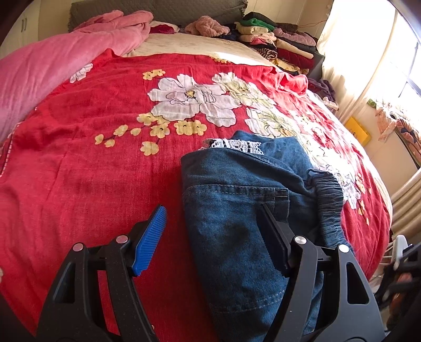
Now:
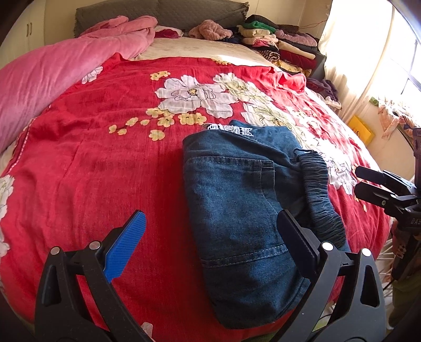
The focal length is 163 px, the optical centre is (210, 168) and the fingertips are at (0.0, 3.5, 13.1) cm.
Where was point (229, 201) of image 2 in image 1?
[239, 242]
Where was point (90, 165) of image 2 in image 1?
[75, 186]
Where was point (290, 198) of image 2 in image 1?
[303, 229]
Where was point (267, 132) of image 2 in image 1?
[276, 146]
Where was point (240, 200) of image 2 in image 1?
[252, 238]
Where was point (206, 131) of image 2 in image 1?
[211, 150]
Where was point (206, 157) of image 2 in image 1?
[212, 186]
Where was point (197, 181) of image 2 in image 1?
[201, 218]
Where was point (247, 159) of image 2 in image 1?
[259, 187]
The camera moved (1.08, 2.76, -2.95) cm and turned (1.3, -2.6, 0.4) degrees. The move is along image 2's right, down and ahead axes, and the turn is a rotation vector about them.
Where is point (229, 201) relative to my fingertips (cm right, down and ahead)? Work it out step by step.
Match in image 1: (239, 242)
Lens distortion: too large to triangulate
Depth ≈ 13.7 cm
Right of the camera = (x − centre x) × depth ÷ focal length = (229 − 210) × 13.7 ÷ 163 = 1.6 cm
Down from the camera = (y − centre y) × depth ÷ focal length = (201 − 168) × 13.7 ÷ 163 = 2.8 cm
From the fingertips = (right, down, depth) − fingertips = (1.6, 2.8, 13.7) − (0.0, 3.5, 13.1) = (1.6, -0.7, 0.6) cm
Between the fingers? maybe
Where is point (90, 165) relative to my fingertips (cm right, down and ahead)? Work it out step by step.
Match in image 1: (75, 186)
Lens distortion: too large to triangulate
Depth ≈ 16.7 cm
Right of the camera ≈ -15.3 cm
Down from the camera ≈ -0.3 cm
From the fingertips = (right, down, depth) − fingertips = (-15.3, -0.3, 16.7) − (0.0, 3.5, 13.1) = (-15.3, -3.8, 3.6) cm
Between the fingers? no
